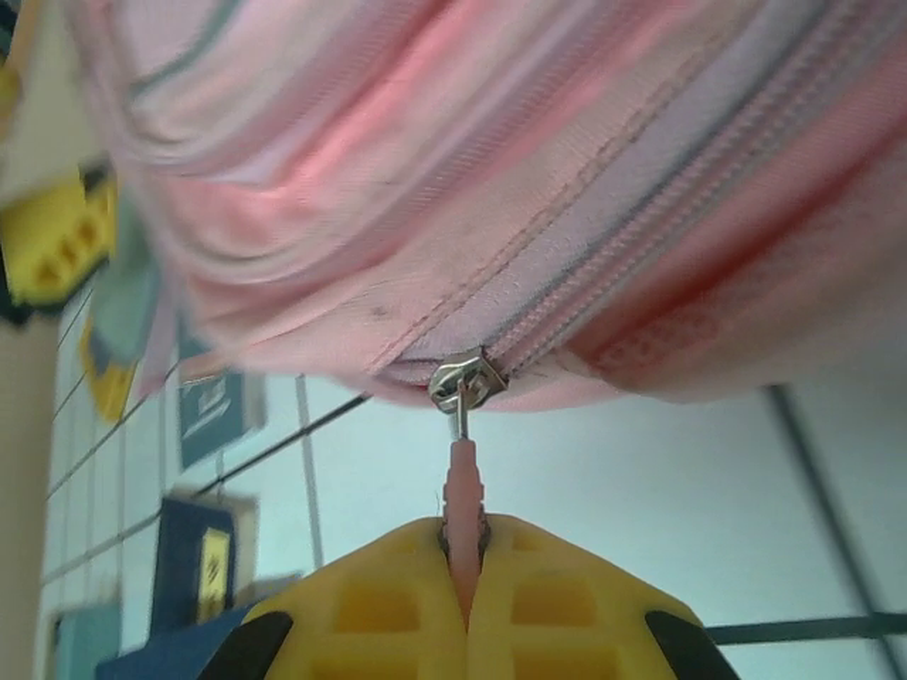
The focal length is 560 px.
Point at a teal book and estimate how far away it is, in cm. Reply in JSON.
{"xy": [87, 636], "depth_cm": 41.2}
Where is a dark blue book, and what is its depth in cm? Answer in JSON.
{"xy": [177, 655], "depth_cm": 27.0}
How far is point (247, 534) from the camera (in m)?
0.288
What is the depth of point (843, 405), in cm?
11.6
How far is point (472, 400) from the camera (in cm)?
11.2
